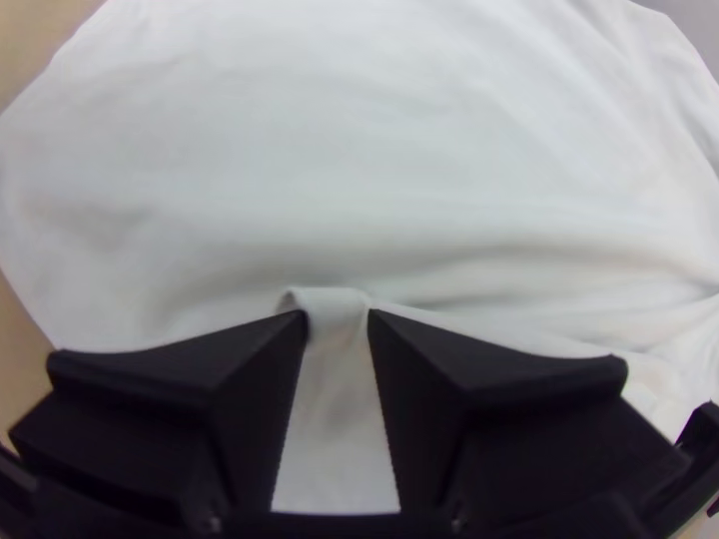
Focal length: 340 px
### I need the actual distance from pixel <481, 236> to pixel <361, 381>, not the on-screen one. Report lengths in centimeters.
8.0 cm

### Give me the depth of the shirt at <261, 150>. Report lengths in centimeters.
13.3 cm

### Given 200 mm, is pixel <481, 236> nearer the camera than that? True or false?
true

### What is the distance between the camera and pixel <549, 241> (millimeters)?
149 mm

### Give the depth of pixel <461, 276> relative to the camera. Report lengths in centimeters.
14.2 cm

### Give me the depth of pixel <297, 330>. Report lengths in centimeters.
10.4 cm

